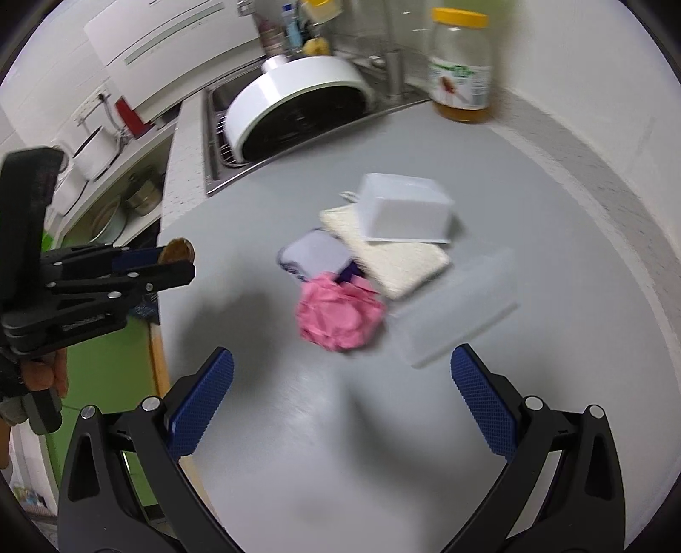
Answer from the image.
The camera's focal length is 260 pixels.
<question>how about the spot at <245, 130>, is it farther than 500 mm from the camera</question>
<answer>Nope</answer>
<question>Distance of the spot at <270, 386> from the lens, in millimetres?</question>
<answer>195 mm</answer>
<question>The spot at <291, 486> is how far from the camera, in millimetres?</question>
<answer>153 mm</answer>
